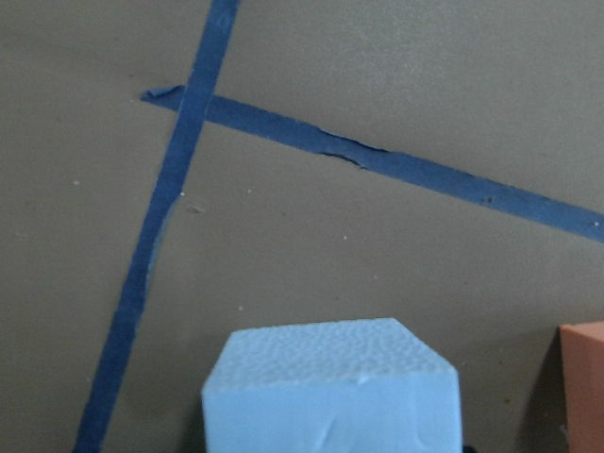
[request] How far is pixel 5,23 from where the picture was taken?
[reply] Maybe 6.1 in.
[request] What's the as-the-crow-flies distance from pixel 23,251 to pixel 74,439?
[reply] 2.7 in
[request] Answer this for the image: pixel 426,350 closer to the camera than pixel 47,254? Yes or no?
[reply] yes
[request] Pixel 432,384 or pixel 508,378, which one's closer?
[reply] Pixel 432,384 is the nearer one.
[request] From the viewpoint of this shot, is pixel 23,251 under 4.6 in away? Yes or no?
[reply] no
